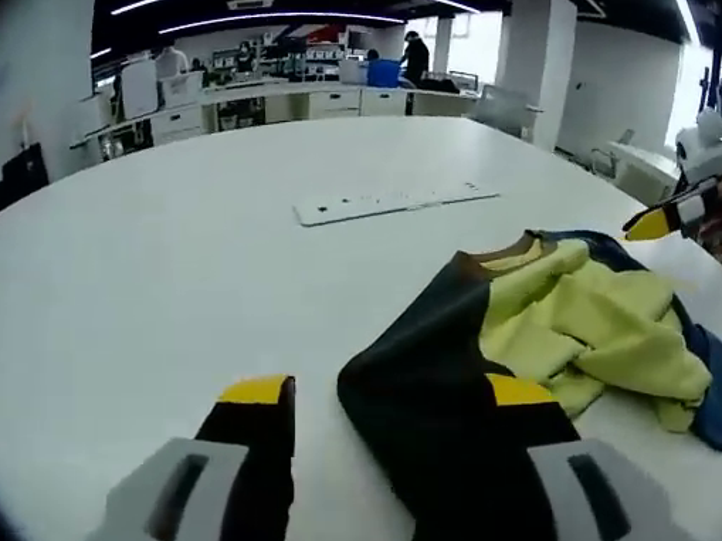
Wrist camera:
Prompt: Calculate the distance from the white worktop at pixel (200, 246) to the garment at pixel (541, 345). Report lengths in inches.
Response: About 12.3 inches, straight-line.

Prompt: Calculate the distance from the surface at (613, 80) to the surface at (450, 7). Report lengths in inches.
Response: About 141.3 inches, straight-line.

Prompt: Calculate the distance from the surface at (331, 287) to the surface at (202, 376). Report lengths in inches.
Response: About 4.8 inches, straight-line.

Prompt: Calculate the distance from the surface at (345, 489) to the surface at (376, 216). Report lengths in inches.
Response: About 10.8 inches, straight-line.

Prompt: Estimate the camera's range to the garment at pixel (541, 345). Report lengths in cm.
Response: Its depth is about 16.6 centimeters.

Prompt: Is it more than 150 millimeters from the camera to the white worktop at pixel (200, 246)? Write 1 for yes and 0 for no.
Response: 1

